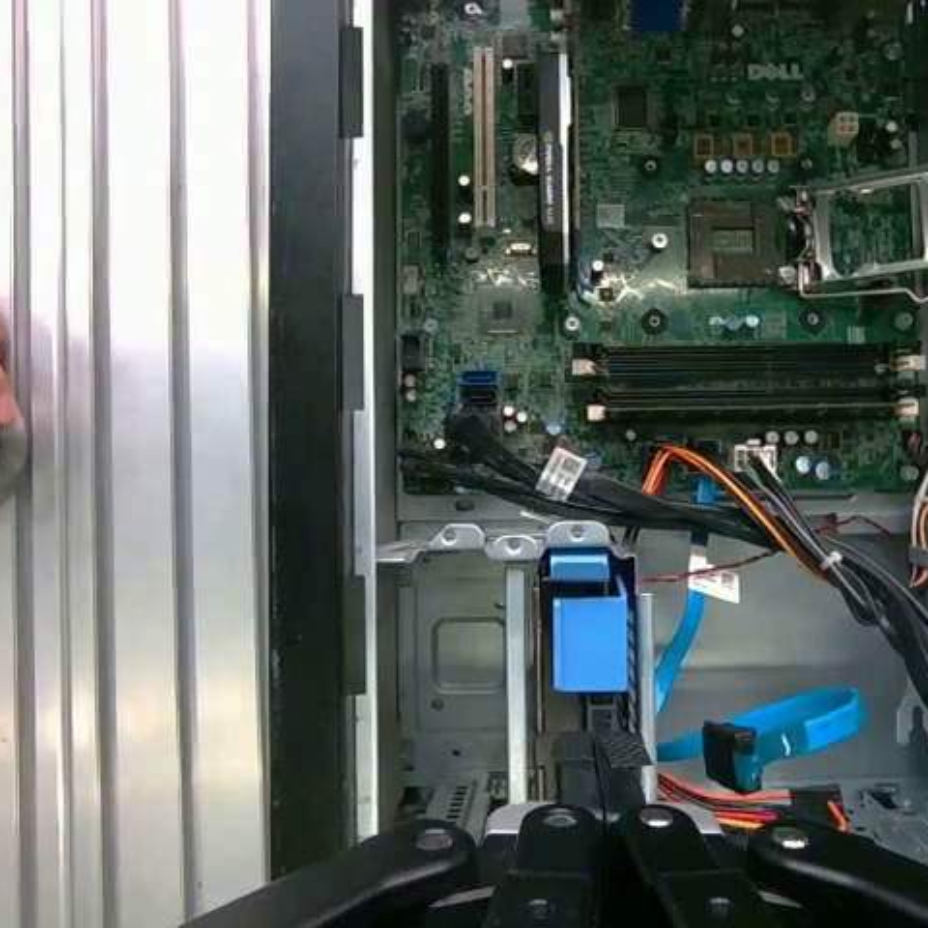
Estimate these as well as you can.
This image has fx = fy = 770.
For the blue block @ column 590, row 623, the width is 0.8 inches.
